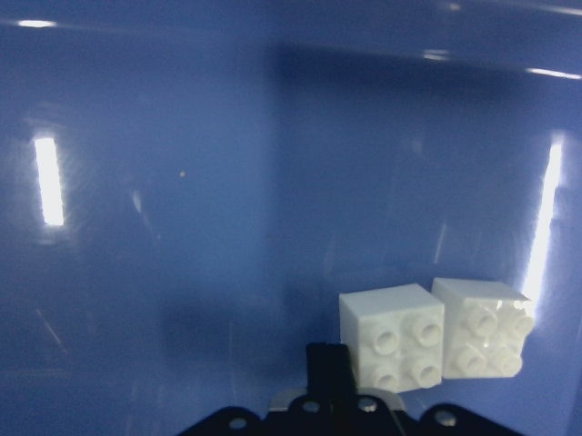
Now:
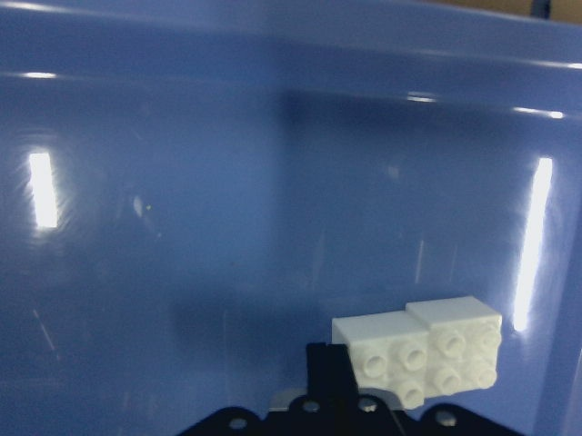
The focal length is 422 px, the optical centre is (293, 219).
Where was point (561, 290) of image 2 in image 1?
out of view
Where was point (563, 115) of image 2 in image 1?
out of view
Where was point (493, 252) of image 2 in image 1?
[522, 230]
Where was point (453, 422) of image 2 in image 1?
on the gripper
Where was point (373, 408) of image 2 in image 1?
on the gripper
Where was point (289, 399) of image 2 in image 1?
on the gripper
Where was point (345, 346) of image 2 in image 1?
on the gripper
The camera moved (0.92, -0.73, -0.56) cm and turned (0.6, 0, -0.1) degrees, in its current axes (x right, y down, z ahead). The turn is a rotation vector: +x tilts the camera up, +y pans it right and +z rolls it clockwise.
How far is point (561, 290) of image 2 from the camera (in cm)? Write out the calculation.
Match in image 1: out of view, so can't triangulate
Estimated depth ≈ 19.4 cm
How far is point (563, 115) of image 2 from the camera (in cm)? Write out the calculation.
Match in image 1: out of view, so can't triangulate
Estimated depth ≈ 17.2 cm
